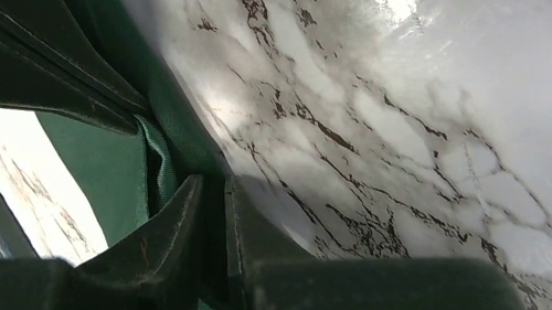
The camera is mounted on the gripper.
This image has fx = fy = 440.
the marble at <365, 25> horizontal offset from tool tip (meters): right by 0.04
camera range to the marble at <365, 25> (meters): 0.10
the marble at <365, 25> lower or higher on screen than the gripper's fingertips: higher
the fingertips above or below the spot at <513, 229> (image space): above
